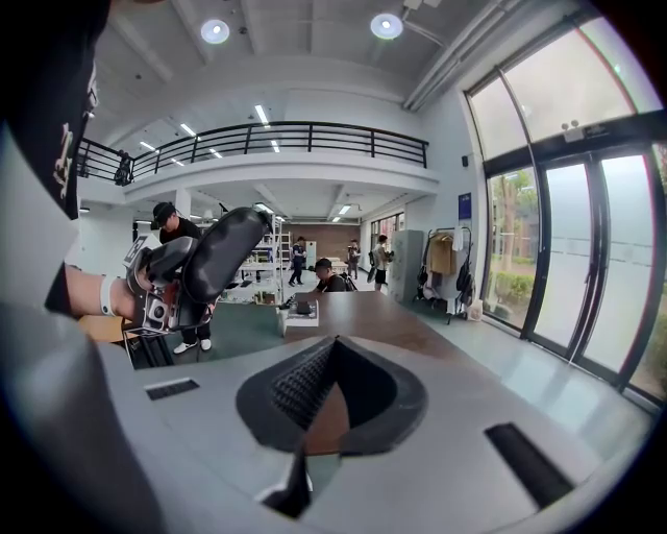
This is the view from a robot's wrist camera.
### In terms of distance from the camera, by what margin does point (x=344, y=235) exceed point (x=430, y=354)?
5.18 m

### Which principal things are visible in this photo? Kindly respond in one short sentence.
The photo shows several people, a table, a clothes rack, glass doors, a balcony railing and ceiling lights.

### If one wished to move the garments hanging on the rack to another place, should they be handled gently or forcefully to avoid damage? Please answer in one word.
Gently

### From where this photo was taken, how far away is the point seen at (x=225, y=250)?
0.18 m

### Could you estimate how far point (x=414, y=246) is from the camera?
3.49 m

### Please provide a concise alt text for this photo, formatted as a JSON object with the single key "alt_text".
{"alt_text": "Fisheye view from a gripper-mounted camera of a bright, two-level indoor workspace with several people in the background."}

